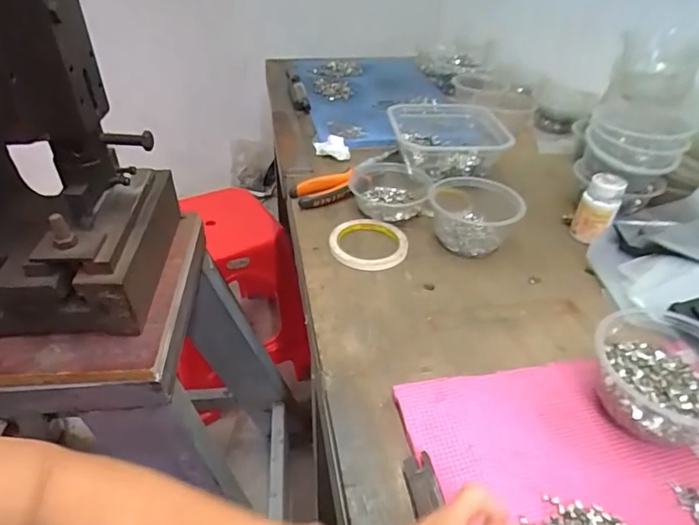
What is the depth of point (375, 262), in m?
0.572
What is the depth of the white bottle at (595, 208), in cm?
58.4
